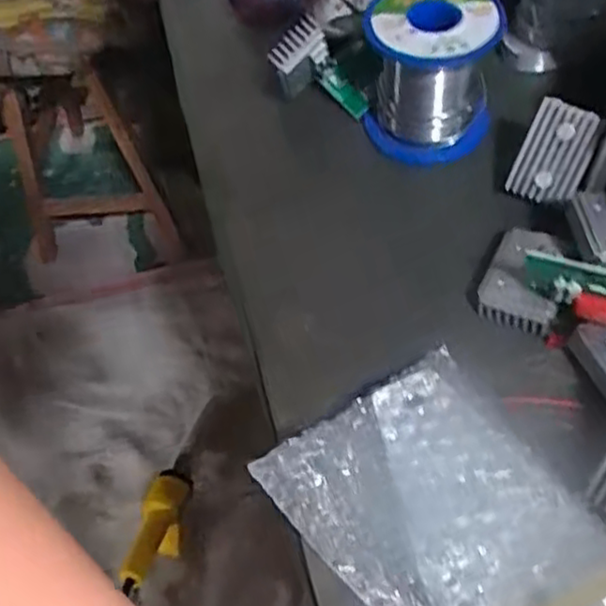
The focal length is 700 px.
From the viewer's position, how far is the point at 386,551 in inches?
9.11

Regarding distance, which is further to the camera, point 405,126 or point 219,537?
point 219,537

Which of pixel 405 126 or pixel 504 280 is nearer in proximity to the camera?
pixel 504 280

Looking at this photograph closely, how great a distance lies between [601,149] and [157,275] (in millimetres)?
1127

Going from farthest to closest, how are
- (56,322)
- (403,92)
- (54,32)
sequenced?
(56,322), (54,32), (403,92)

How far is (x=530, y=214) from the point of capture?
36.1 centimetres

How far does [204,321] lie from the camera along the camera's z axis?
1.362 meters

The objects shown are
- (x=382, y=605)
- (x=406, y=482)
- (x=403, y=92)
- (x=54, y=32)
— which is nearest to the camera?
(x=382, y=605)

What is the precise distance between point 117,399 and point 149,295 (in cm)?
26.1

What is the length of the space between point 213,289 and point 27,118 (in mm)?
714

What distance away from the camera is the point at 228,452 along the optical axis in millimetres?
1130

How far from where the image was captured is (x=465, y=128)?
1.200 ft

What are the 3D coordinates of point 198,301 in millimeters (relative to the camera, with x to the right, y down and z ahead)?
(-202, -2, 1362)

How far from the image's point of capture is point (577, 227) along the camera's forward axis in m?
0.302

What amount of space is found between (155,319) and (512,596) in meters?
1.191

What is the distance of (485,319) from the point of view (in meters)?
0.312

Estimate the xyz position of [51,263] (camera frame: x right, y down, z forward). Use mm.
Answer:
(-493, -78, 1392)

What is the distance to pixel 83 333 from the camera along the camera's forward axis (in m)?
1.365

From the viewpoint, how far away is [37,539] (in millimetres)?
242

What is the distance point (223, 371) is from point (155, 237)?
461 mm

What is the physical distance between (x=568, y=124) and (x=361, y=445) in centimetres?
18.2

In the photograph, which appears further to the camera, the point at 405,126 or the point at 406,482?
the point at 405,126

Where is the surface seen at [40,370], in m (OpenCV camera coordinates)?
(-0.524, 0.134, 1.415)
